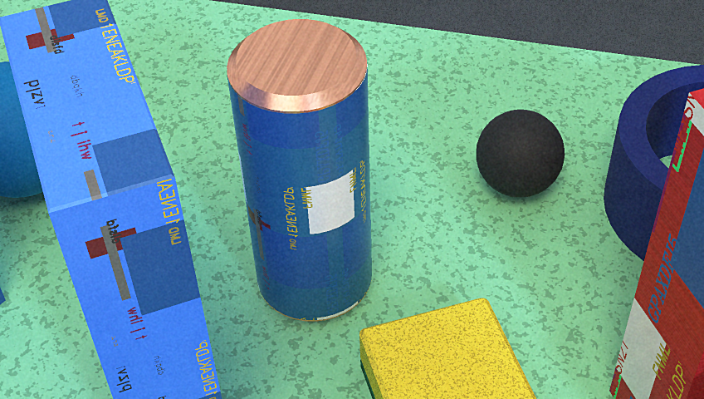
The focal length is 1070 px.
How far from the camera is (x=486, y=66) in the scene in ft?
1.97

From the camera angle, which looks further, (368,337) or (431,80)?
(431,80)

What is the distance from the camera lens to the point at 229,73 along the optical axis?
400 mm

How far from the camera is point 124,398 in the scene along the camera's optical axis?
14.39 inches

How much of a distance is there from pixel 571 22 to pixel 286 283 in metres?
1.31

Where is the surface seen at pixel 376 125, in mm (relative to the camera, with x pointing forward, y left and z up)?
(570, -13, 40)

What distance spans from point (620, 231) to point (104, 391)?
0.814 ft

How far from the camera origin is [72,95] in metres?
0.33

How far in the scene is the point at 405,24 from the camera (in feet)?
5.54

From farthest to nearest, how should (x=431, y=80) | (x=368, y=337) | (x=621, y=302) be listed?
(x=431, y=80)
(x=621, y=302)
(x=368, y=337)

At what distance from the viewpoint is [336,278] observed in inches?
18.09

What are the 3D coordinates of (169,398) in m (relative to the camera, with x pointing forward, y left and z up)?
(0.375, 0.064, -0.070)

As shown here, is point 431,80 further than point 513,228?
Yes

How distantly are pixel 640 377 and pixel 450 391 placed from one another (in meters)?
0.07

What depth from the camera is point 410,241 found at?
20.21 inches

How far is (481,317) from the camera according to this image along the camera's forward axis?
0.45 metres

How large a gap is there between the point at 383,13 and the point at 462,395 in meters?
1.34
